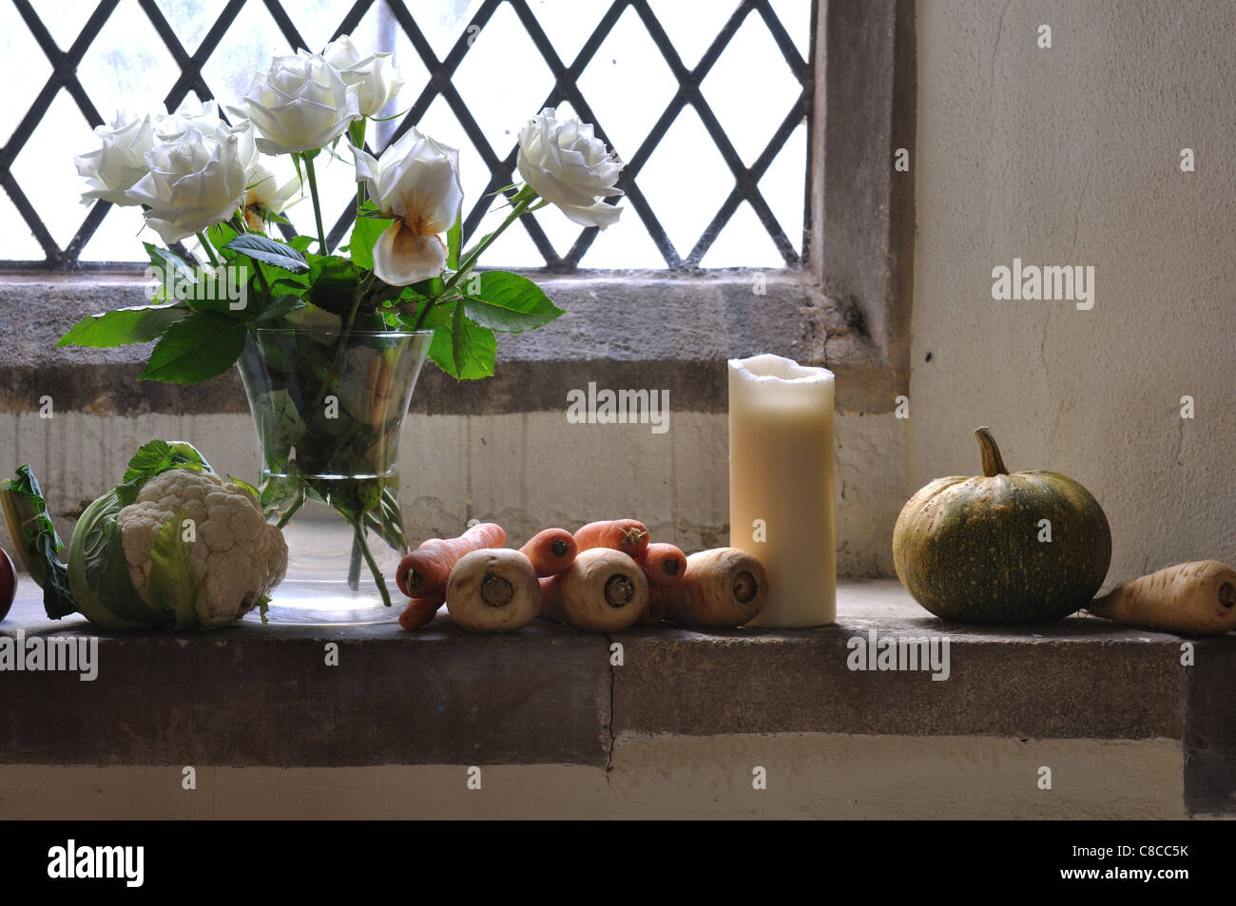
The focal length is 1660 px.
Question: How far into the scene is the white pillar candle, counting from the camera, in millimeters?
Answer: 1190

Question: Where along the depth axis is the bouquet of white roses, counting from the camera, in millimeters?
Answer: 1150

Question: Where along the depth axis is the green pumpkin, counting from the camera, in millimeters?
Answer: 1176

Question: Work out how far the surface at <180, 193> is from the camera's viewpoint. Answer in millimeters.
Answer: 1079

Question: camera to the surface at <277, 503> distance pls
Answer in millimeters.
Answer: 1178

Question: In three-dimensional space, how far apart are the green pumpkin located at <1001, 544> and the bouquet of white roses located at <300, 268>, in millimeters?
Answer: 528

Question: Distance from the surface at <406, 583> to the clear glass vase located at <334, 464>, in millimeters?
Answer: 98

